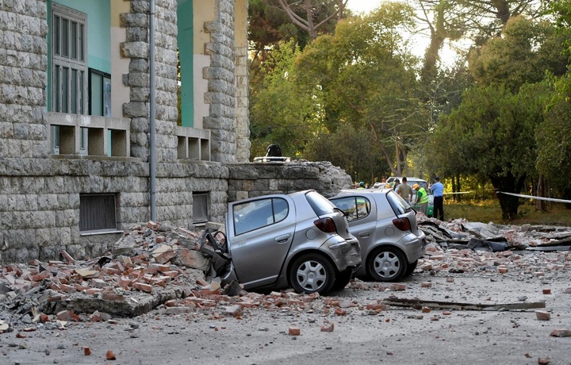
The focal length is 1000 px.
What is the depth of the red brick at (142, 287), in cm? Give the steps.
Opposite edges: (132, 284), (152, 289)
True size ≈ 25.8 cm
Size in the image = √((152 − 132)² + (289 − 284)²) = 21 px
Depth = focal length × true size ÷ size in the image = 1000 × 25.8 ÷ 21 = 1228.6 cm
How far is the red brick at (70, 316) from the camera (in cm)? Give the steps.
Opposite edges: (56, 317), (79, 317)
True size ≈ 25.6 cm
Size in the image = 79 − 56 = 23 px
Depth = focal length × true size ÷ size in the image = 1000 × 25.6 ÷ 23 = 1113.0 cm
